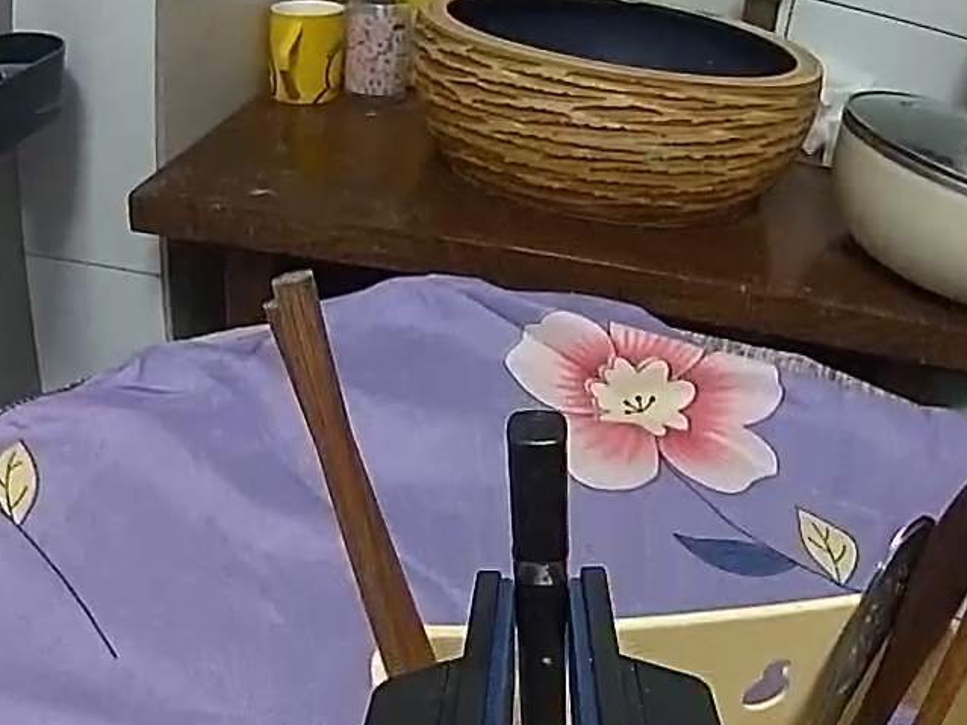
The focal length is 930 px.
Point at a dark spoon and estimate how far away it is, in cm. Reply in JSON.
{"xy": [926, 597], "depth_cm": 20.8}
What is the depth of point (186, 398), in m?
0.47
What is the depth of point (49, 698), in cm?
31.4
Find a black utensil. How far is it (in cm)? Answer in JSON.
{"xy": [541, 506], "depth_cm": 12.3}
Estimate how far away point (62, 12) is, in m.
0.72
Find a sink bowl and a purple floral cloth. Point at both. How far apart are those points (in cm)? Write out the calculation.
Sink bowl: pixel (624, 112), depth ≈ 69.6 cm
Purple floral cloth: pixel (94, 551), depth ≈ 38.1 cm
Difference in the image plane ≈ 38.3 cm
Depth difference = 69.6 - 38.1 = 31.5 cm
Distance = √(difference in the image plane² + depth difference²) = √(38.3² + 31.5²) = 49.6 cm
